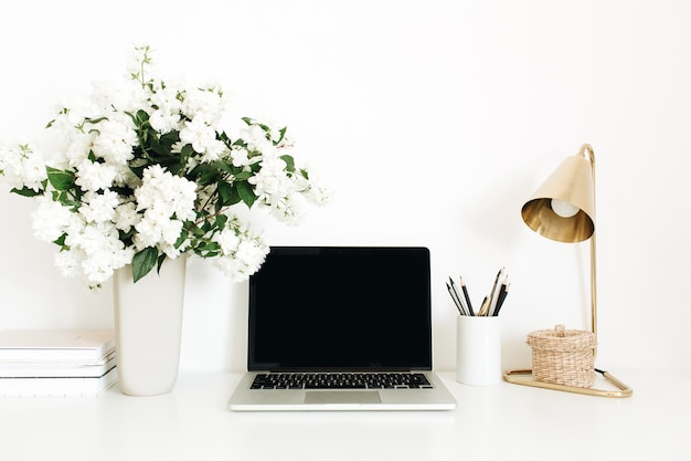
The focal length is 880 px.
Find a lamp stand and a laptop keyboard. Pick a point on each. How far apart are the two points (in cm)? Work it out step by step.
Lamp stand: pixel (607, 376), depth ~ 145.9 cm
Laptop keyboard: pixel (341, 381), depth ~ 139.3 cm
Difference across the image ~ 44.2 cm
Depth difference = 145.9 - 139.3 = 6.6 cm
Straight-line distance = sqrt(difference across the image**2 + depth difference**2) = sqrt(44.2**2 + 6.6**2) = 44.7 cm
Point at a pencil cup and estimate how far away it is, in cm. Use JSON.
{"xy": [478, 351], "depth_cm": 141.9}
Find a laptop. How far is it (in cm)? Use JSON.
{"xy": [341, 331], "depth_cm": 146.4}
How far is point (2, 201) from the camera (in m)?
1.534
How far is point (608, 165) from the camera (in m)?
1.578
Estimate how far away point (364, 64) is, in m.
1.564
